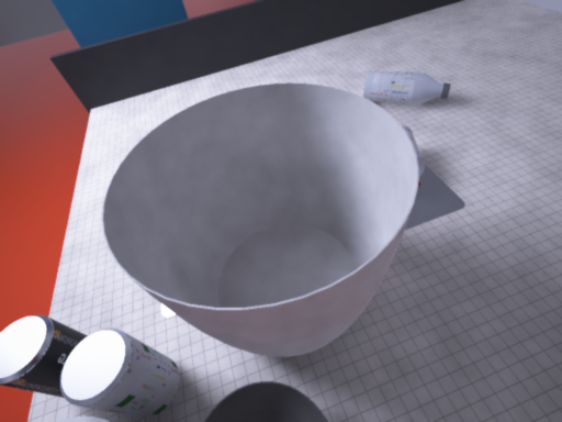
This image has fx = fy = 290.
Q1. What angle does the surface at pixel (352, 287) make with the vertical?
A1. 1 deg

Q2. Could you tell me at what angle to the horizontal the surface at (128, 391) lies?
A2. 90 deg

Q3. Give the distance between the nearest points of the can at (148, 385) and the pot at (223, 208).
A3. 0.055 m

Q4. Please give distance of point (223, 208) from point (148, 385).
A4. 0.228 m

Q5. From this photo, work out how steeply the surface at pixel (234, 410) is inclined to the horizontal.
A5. 61 deg

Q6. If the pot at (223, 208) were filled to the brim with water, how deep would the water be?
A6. 0.225 m

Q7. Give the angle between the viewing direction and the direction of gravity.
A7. 40 deg

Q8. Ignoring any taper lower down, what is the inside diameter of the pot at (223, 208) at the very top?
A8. 0.257 m

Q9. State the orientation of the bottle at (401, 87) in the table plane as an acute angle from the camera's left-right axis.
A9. 22 deg

